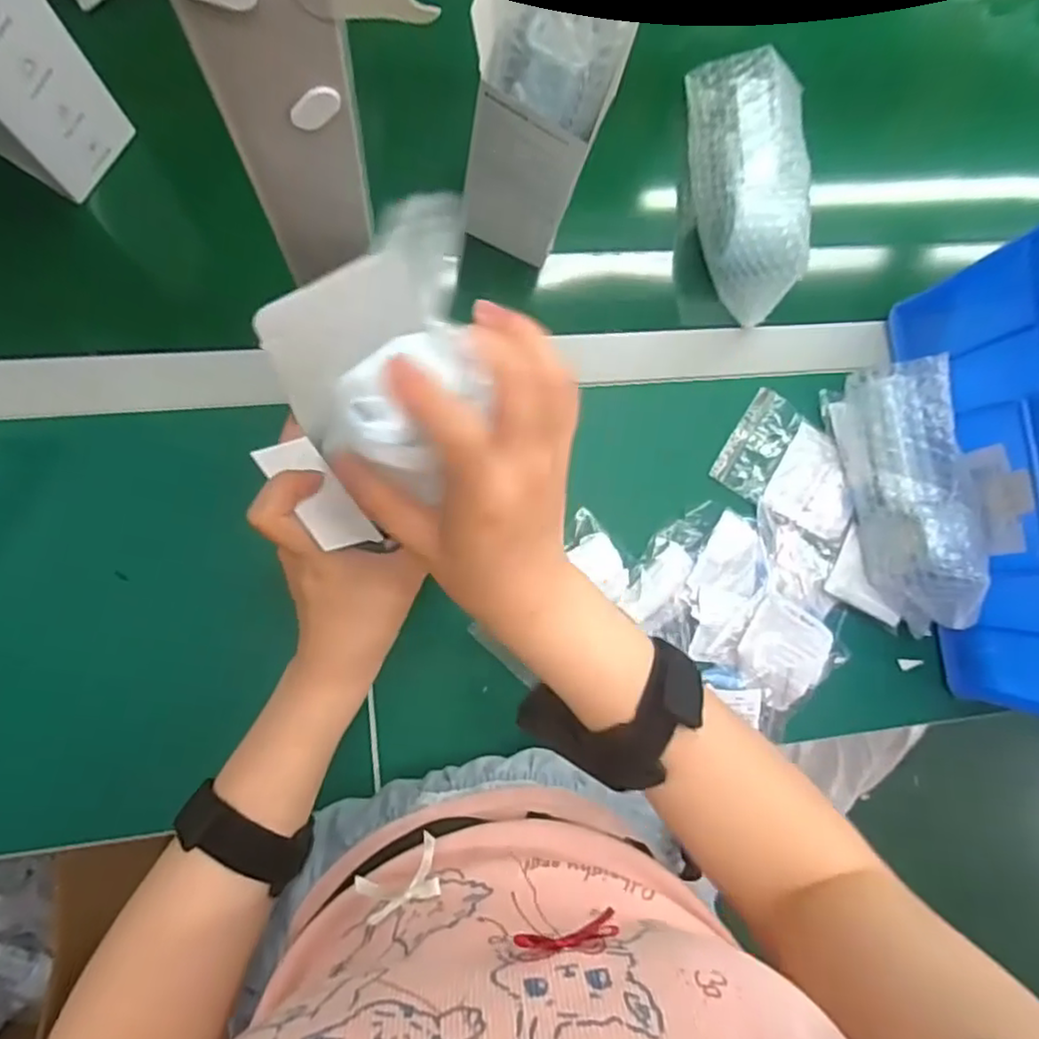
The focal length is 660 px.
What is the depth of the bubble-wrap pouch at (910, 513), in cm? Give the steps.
Edges: (894, 364), (955, 630)
Actual size ~ 20.7 cm
Size in the image = sqrt((955 - 894)**2 + (630 - 364)**2) = 273 px
Depth = focal length * actual size / size in the image = 660 * 20.7 / 273 = 50.0 cm
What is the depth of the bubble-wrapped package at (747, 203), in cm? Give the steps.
Edges: (742, 52), (754, 326)
Actual size ~ 21.0 cm
Size in the image = sqrt((754 - 742)**2 + (326 - 52)**2) = 274 px
Depth = focal length * actual size / size in the image = 660 * 21.0 / 274 = 50.6 cm
